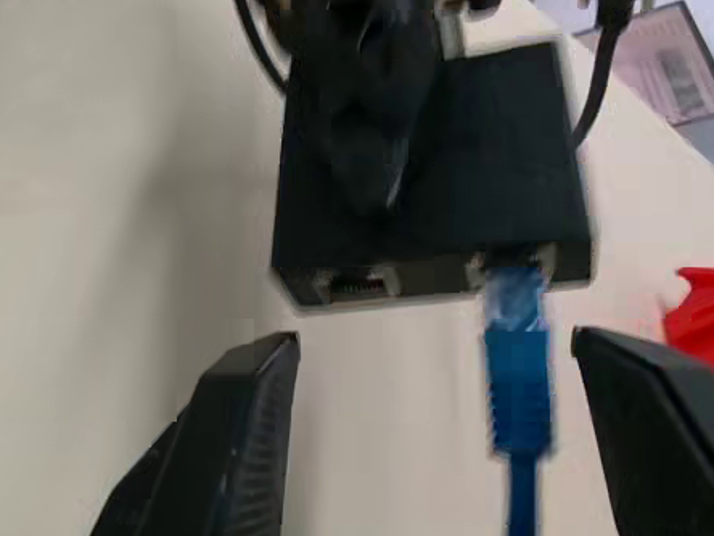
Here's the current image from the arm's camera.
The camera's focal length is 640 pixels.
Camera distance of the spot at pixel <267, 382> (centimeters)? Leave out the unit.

7.9

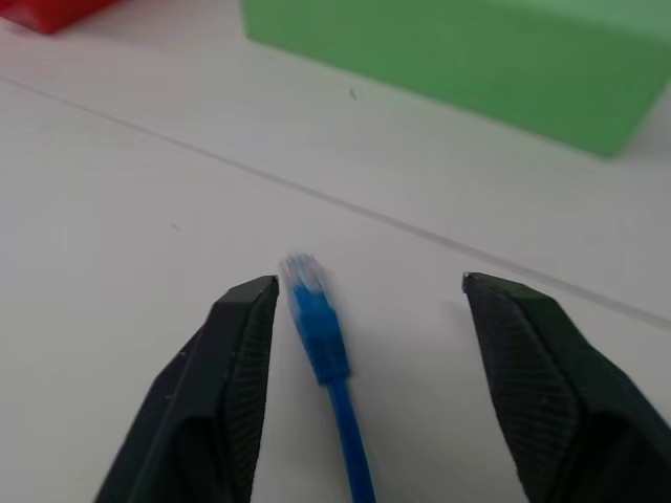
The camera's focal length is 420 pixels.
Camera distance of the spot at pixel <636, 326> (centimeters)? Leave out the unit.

13.9

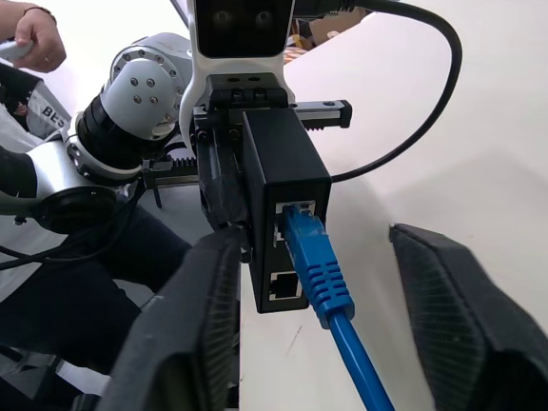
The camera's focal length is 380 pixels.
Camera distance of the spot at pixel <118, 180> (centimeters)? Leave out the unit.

31.3

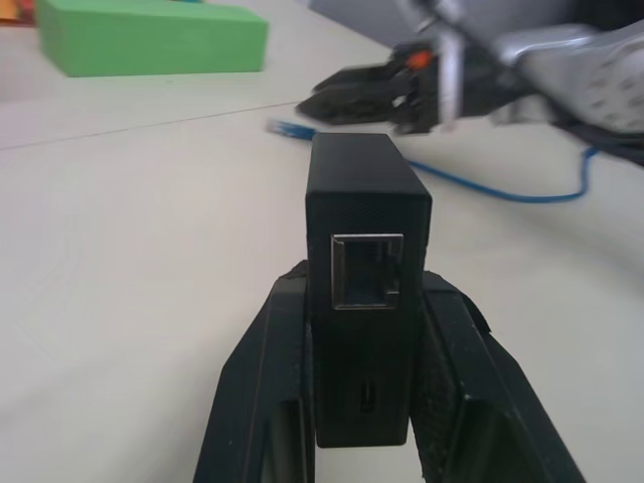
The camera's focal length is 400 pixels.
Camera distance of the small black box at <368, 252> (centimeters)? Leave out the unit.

6.7

